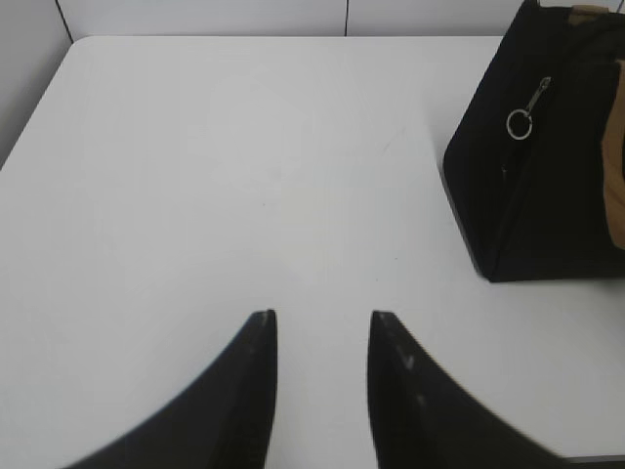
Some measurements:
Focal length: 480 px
The estimated depth of pixel 170,137 from the camera is 0.480 meters.
Compared with pixel 577,115, pixel 436,212 is farther from the lens by 0.117 meters.
Checking pixel 95,428 against pixel 188,52, the one with less depth is pixel 95,428.
In camera coordinates, pixel 126,58 has a depth of 0.578 meters.
